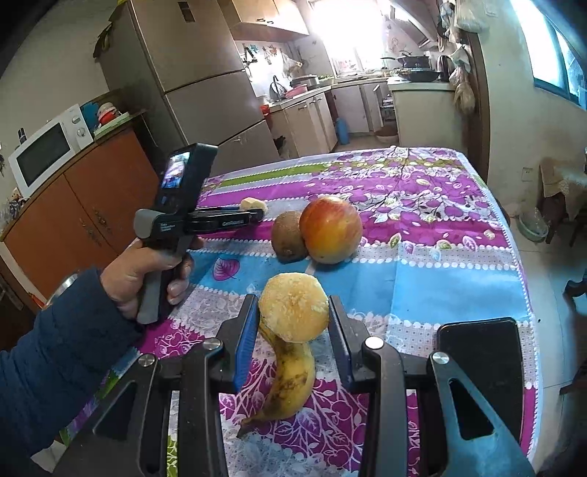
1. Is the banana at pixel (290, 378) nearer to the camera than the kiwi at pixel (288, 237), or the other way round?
The banana sits closer.
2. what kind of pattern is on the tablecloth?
floral print with wide stripes
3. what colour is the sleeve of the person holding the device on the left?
the sleeve is dark blue.
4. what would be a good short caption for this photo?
fruit on a kitchen table
